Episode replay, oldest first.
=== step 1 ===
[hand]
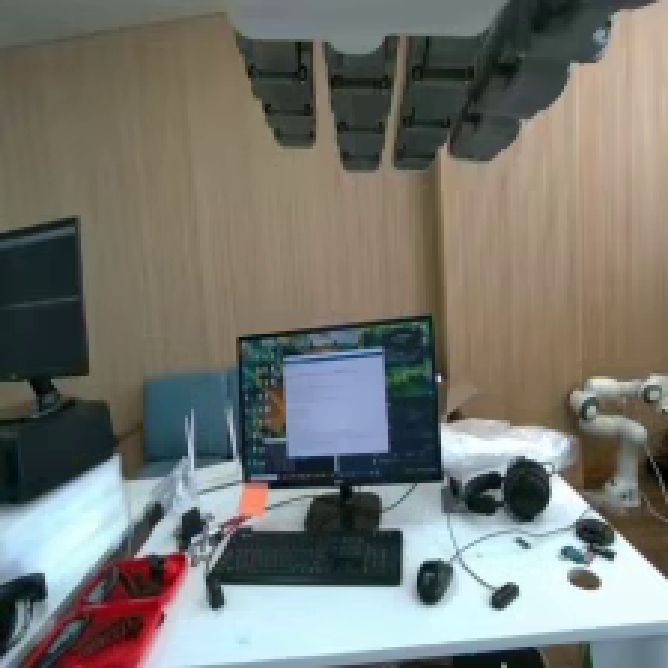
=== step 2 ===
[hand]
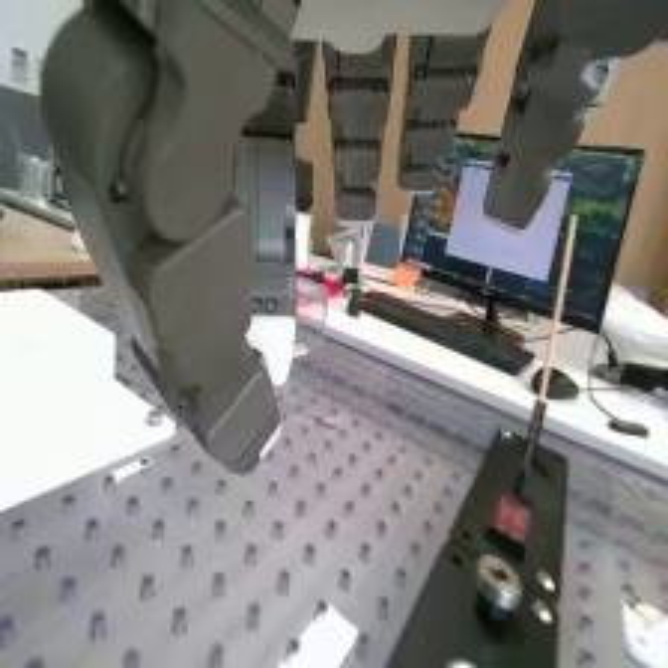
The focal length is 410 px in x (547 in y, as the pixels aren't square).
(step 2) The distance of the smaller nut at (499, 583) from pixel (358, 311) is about 3 ft.
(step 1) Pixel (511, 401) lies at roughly 8 ft from the camera.
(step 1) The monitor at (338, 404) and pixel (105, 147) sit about 9 ft from each other.
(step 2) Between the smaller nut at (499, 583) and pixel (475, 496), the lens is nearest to the smaller nut at (499, 583).
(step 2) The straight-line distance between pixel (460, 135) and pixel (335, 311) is 2 ft.
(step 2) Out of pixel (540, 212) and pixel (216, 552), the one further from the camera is pixel (540, 212).
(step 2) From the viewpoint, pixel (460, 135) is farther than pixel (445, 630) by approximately 3 ft.
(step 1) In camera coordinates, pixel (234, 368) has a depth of 9 ft.
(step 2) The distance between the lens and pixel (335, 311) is 3 ft.
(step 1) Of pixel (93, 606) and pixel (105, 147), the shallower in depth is pixel (93, 606).
